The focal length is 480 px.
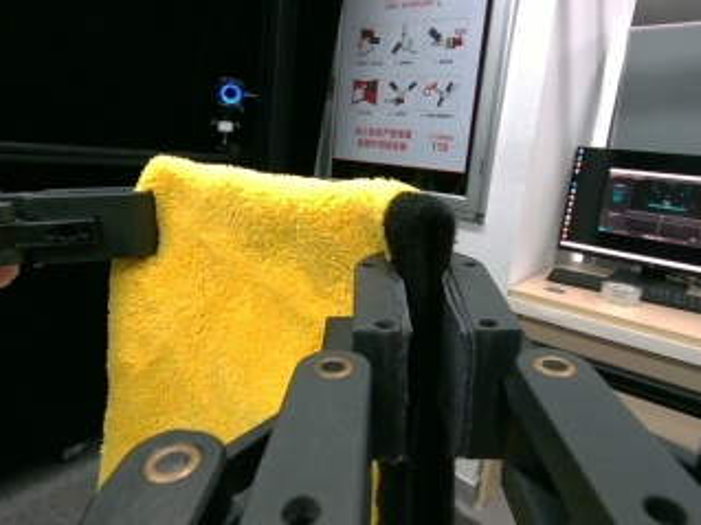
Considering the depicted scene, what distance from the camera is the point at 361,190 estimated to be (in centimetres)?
12.6

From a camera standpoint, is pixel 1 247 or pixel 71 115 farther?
pixel 71 115

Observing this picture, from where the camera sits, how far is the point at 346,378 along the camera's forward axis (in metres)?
0.07

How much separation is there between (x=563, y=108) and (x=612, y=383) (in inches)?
34.18

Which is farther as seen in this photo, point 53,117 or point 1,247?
point 53,117

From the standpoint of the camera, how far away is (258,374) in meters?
0.17

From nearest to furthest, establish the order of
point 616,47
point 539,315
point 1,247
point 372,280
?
point 372,280 < point 1,247 < point 539,315 < point 616,47

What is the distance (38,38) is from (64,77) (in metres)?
0.09

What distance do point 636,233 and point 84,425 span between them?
1.94 m

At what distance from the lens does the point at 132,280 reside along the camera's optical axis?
0.19 meters

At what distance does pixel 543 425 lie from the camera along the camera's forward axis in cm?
5.8

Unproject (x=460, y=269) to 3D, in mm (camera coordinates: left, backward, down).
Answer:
(-23, -100, 1)

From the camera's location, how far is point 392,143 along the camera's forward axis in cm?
152.6

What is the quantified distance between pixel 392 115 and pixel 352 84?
197mm

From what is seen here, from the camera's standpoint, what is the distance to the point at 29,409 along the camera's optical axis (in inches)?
59.18

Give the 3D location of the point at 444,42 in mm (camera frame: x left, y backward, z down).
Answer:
(-276, -1368, -639)

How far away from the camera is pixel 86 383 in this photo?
1.62 metres

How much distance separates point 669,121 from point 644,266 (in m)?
0.53

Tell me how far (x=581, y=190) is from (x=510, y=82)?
1.724ft

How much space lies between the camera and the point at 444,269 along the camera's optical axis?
9.9cm

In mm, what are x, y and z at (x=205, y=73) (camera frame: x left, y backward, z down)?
(418, -1402, -549)

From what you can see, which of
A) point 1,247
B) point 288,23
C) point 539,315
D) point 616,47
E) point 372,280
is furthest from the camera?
point 616,47

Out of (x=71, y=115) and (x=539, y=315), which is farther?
(x=539, y=315)
